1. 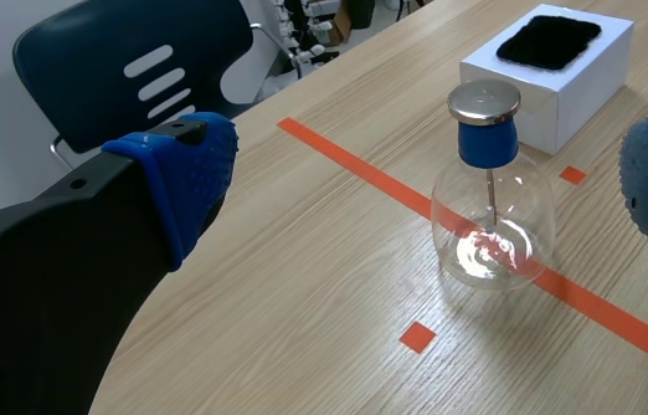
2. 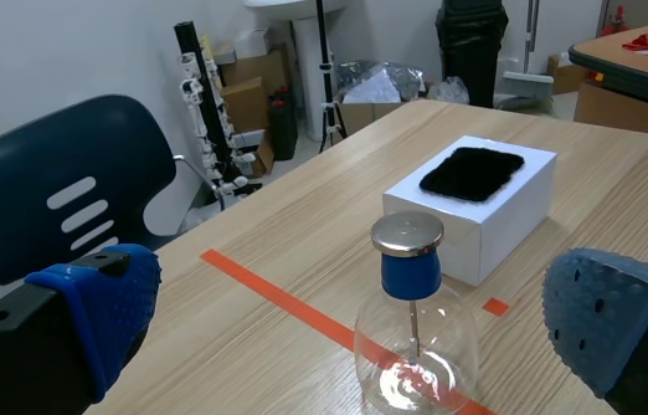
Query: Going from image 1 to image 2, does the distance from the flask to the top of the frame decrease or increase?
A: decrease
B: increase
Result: B: increase
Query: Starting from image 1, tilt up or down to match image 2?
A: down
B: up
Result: B: up
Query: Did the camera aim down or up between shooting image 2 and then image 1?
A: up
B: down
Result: B: down
